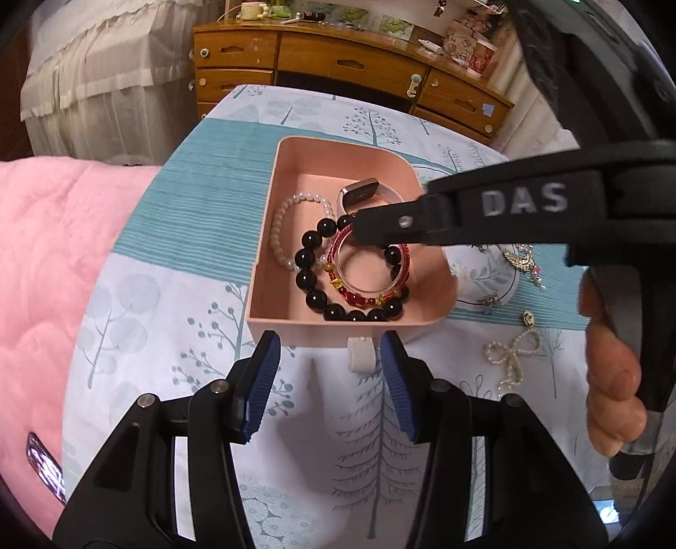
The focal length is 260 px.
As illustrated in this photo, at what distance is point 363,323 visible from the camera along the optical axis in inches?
5.33

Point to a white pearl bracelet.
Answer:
(278, 228)

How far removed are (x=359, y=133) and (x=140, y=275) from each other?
315 millimetres

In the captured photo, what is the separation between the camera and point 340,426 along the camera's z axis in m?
0.146

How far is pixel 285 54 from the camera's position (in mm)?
644

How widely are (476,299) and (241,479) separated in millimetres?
244

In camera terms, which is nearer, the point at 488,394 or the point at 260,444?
the point at 260,444

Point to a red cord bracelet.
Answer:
(358, 299)

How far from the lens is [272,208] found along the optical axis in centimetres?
19.9

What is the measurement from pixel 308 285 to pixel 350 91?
0.838 m

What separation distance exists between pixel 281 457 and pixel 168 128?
119.2 centimetres

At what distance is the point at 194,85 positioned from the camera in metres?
0.738

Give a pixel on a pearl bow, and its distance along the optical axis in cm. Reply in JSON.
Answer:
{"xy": [511, 359], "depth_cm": 19.1}

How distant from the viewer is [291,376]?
6.22 inches

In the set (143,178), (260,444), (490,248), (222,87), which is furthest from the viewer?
(222,87)

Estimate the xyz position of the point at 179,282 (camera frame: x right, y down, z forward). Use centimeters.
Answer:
(-11.7, 1.3, 17.5)

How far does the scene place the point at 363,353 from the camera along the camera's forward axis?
145mm

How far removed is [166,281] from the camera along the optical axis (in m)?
0.173

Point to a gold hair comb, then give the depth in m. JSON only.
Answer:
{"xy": [521, 260], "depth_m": 0.260}

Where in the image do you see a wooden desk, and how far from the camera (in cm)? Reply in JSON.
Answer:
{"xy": [347, 63], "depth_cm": 65.9}

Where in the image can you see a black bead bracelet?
(306, 257)

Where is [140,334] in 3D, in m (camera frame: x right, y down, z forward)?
(-0.139, 0.050, 0.147)
